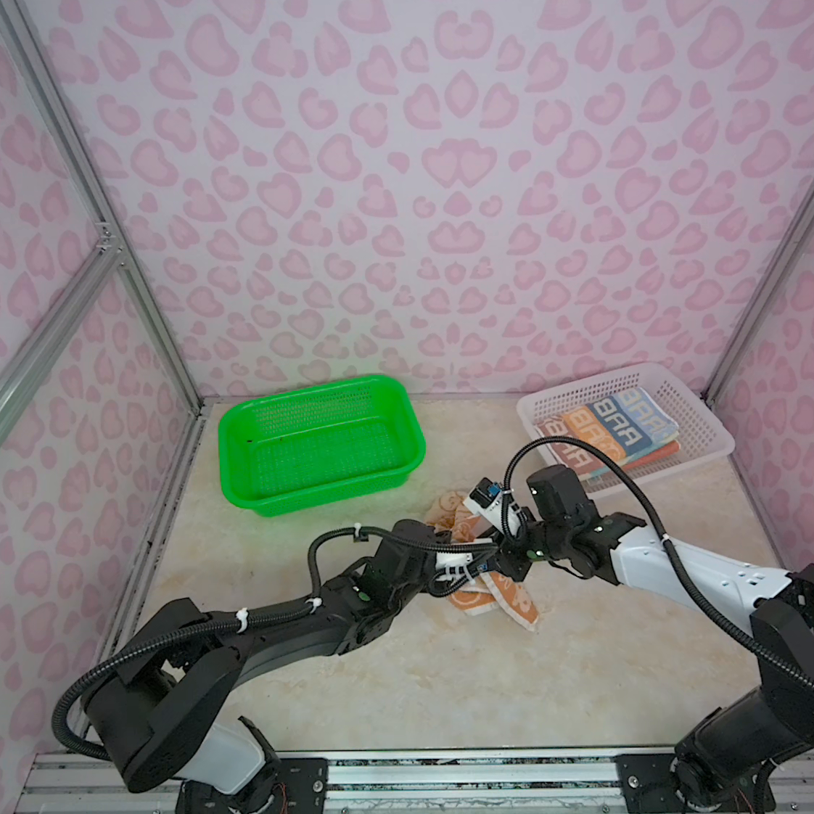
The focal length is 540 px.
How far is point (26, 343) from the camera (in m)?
0.756
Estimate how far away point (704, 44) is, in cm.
76.5
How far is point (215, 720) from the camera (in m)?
0.457
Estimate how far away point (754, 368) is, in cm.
112.5
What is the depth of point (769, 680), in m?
0.466
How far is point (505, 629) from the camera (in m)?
0.886
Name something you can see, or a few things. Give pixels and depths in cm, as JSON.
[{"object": "green plastic basket", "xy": [280, 453], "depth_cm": 113.6}]
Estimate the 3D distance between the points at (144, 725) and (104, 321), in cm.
75.3
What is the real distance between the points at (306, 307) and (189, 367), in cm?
32.2
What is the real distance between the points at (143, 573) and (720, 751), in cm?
94.7
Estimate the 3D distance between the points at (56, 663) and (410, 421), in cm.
69.8
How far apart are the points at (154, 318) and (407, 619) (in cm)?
75.5
